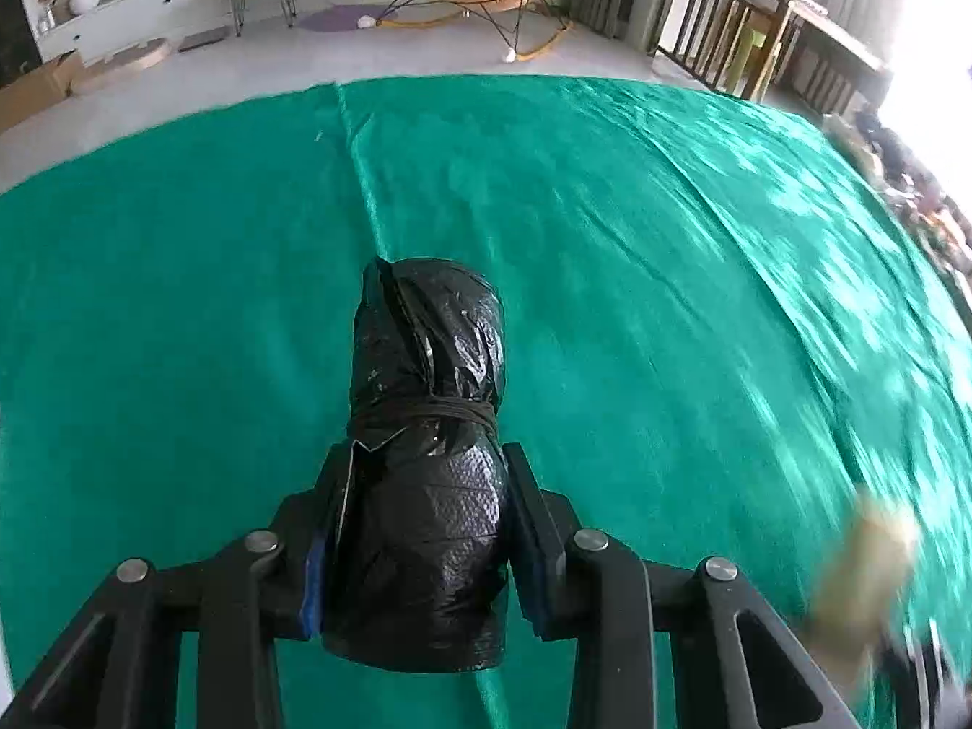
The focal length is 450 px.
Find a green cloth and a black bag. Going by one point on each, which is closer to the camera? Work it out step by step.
Green cloth: pixel (735, 346), depth: about 20.8 cm
Black bag: pixel (415, 594), depth: about 8.3 cm
Depths: 8.3 < 20.8
Closer to the camera: black bag
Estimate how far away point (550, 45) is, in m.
1.618
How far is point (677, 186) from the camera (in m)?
0.281
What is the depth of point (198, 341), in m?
0.199
